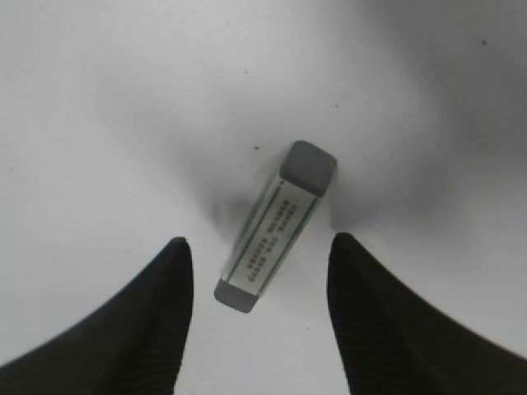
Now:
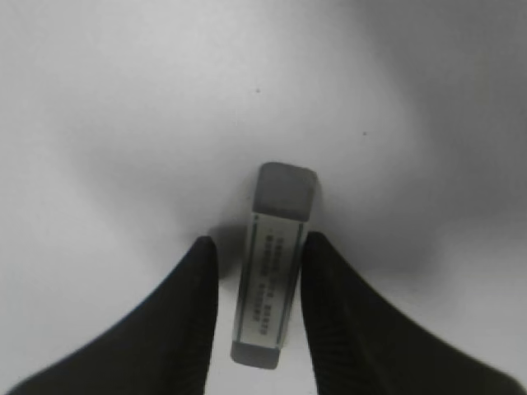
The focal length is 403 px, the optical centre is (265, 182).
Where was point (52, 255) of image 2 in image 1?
[76, 221]
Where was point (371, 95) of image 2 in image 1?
[337, 72]
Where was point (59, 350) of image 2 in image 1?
[83, 308]
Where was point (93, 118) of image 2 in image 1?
[109, 99]
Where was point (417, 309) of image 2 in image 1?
[388, 257]
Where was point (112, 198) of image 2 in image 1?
[126, 169]
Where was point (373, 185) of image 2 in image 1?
[344, 149]
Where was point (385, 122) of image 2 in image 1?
[350, 94]
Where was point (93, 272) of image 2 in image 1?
[111, 235]
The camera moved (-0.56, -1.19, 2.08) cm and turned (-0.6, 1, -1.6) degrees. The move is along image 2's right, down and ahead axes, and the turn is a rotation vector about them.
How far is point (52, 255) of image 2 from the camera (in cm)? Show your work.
In image 1: (76, 221)
Lens distortion: small
With the camera's turn undone = (76, 221) rotated by (0.6, -1, 1.6) degrees = (67, 212)
Disparity in y = 212 - 255 = -43 px
Pixels from centre = 212 - 182 = 30 px
Depth = (focal length * move down - pixels from centre * move ahead) / disparity = (403 * (-1.19) - 30 * 2.08) / (-43) = (-479.57 - 62.4) / (-43) = -541.97 / (-43) = 12.6 cm
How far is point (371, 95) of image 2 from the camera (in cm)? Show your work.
In image 1: (337, 72)
Lens distortion: small
With the camera's turn undone = (337, 72) rotated by (0.6, -1, 1.6) degrees = (333, 70)
Disparity in x = 333 - 371 = -38 px
Pixels from centre = 333 - 265 = 68 px
Depth = (focal length * move right - pixels from centre * move ahead) / disparity = (403 * (-0.56) - 68 * 2.08) / (-38) = (-225.68 - 141.44) / (-38) = -367.12 / (-38) = 9.7 cm
